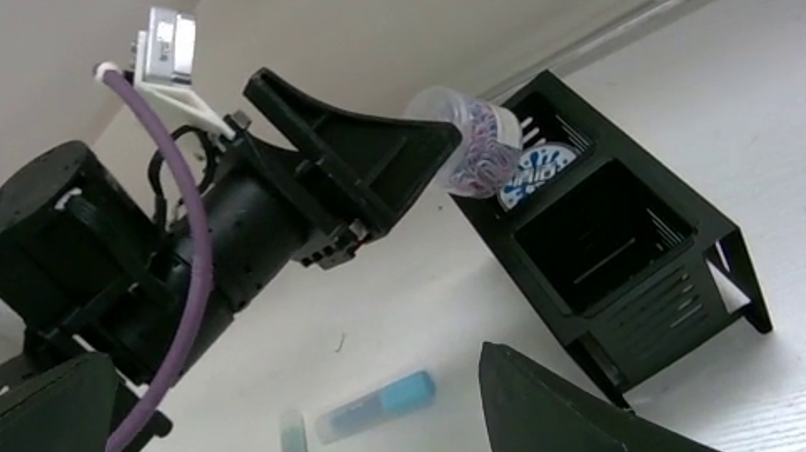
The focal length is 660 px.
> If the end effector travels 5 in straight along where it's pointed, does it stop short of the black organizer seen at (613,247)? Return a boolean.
True
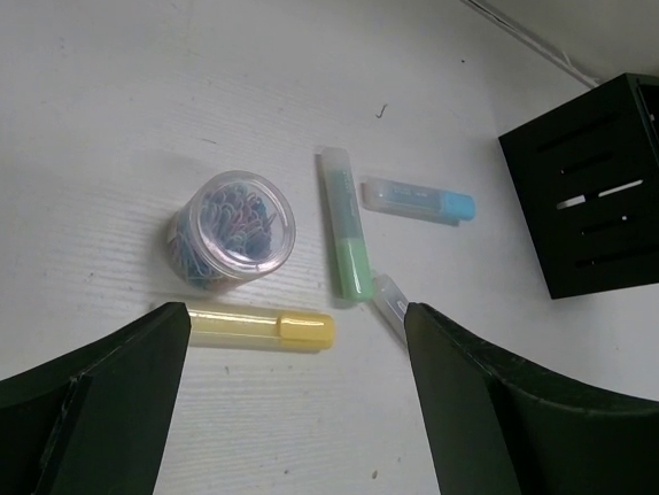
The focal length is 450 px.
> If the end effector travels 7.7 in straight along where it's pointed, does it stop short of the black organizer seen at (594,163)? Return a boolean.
True
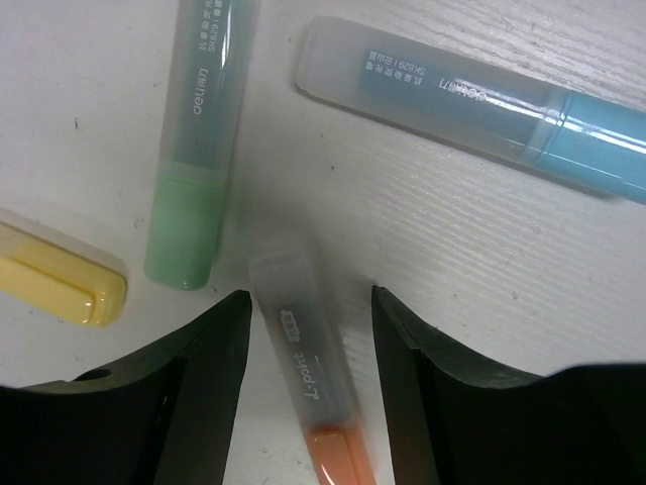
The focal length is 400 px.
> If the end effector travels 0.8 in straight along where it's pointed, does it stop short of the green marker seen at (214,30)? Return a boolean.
True
